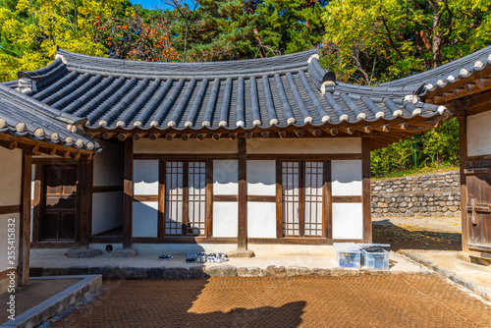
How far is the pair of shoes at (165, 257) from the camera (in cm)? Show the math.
Endpoints: (158, 257), (173, 256)
Actual size ≈ 35.3 cm
Size in the image = √((173 − 158)² + (257 − 256)²) = 15 px
Focal length ≈ 300 px
Depth = focal length × actual size / size in the image = 300 × 35.3 / 15 = 706.0 cm
